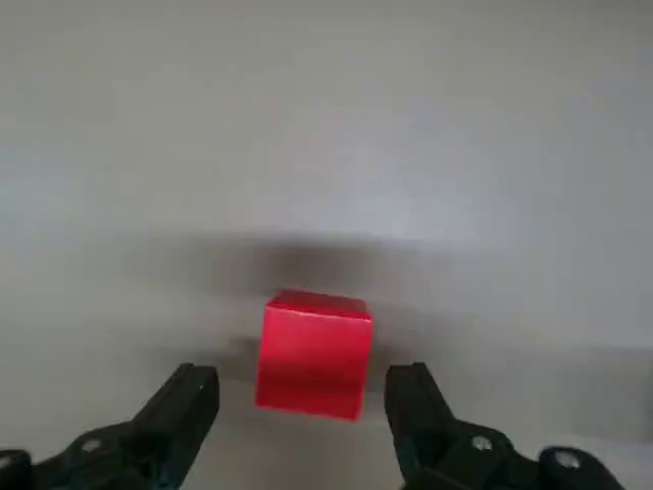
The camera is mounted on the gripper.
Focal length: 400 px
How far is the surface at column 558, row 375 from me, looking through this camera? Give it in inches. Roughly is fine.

Approximately 9in.

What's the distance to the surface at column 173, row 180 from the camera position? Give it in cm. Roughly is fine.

The surface at column 173, row 180 sits about 22cm away.

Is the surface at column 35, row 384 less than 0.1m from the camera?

no

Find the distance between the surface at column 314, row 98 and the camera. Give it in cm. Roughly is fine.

Roughly 22cm.

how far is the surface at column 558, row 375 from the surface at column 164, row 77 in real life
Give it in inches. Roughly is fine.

Just about 11in.

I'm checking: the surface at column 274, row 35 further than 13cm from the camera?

yes

